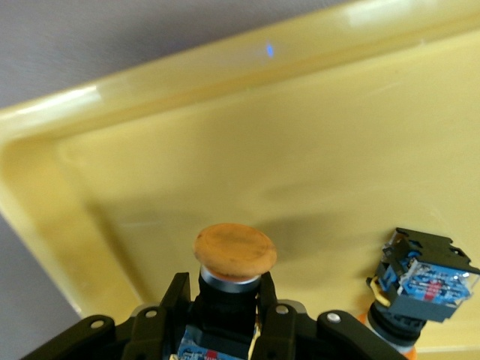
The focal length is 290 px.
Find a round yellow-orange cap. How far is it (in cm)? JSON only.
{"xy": [234, 251], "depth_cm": 13.1}
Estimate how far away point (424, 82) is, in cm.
13.1
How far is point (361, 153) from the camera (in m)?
0.150
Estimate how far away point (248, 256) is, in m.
0.130
